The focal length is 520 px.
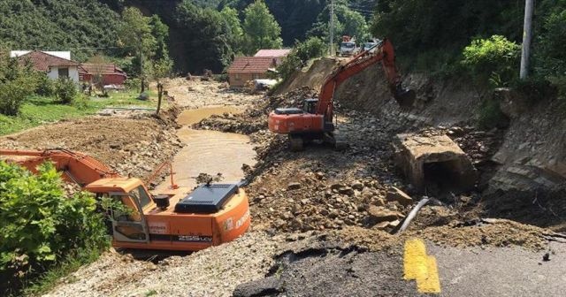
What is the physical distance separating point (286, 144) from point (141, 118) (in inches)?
462

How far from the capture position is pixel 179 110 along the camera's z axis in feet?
129

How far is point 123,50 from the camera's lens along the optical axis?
73.9 meters

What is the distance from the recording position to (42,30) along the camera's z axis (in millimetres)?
71125

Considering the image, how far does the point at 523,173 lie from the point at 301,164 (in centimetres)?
745

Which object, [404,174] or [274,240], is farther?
[404,174]

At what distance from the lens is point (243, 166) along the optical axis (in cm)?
2097

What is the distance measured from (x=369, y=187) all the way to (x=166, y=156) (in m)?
11.9

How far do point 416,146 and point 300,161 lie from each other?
4.84 metres

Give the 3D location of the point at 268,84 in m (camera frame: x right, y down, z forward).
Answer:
(-1.48, -6.50, 52.25)

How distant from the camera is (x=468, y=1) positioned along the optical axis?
22.2m

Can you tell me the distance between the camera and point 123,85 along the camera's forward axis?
52.4 m

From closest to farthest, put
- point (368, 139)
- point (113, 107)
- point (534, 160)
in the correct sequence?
point (534, 160) → point (368, 139) → point (113, 107)

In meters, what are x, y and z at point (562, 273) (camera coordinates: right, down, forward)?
(3.66, 1.64, 6.74)

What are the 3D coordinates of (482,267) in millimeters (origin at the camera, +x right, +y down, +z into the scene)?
(2662, 1588, 6883)

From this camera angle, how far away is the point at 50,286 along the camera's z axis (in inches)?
334

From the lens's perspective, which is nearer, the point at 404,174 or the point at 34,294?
the point at 34,294

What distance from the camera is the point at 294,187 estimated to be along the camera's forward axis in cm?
1528

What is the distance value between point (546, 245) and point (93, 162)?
8.89 m

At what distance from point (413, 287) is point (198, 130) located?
25553 millimetres

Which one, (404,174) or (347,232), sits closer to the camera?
(347,232)

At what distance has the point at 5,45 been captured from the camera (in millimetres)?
40875

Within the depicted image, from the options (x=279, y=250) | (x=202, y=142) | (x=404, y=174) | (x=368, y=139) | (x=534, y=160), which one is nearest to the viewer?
(x=279, y=250)
